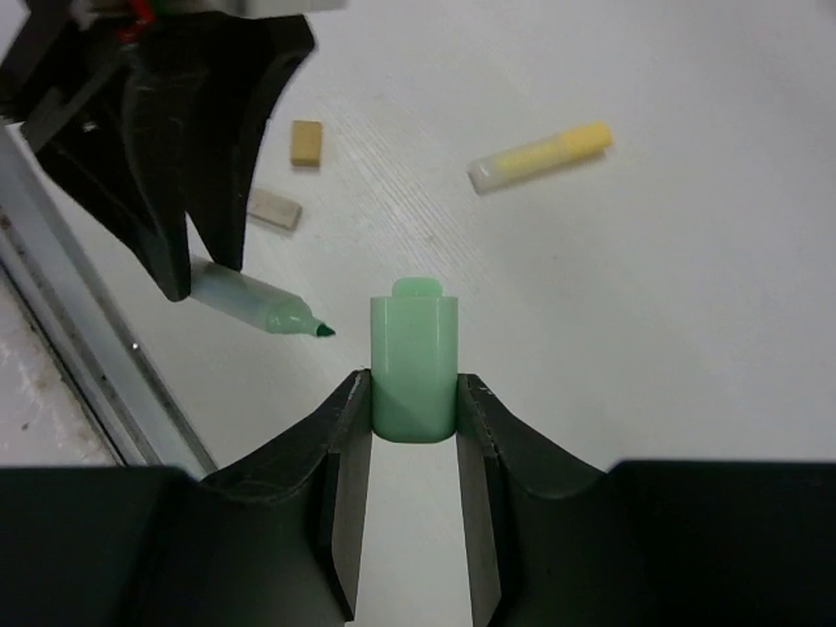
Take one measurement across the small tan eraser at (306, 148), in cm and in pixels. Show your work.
Physical size: about 3.5 cm
Endpoints: (306, 122), (306, 166)
Size in pixels = 166 - 122 = 44 px
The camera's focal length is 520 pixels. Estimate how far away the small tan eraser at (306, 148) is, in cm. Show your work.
Distance from the camera = focal length * physical size / size in pixels = 520 * 3.5 / 44 = 41.4 cm
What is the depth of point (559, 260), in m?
0.40
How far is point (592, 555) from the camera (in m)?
0.04
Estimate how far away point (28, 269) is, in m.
0.36
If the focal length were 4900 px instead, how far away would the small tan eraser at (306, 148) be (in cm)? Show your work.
Distance from the camera = focal length * physical size / size in pixels = 4900 * 3.5 / 44 = 389.8 cm
